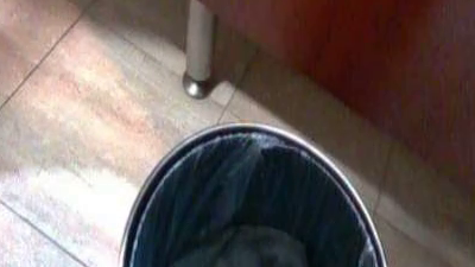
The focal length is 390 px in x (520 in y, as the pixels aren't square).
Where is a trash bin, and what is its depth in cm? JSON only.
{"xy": [251, 178], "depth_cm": 41.9}
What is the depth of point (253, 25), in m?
0.521
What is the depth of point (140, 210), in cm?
32.0
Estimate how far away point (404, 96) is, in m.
0.481
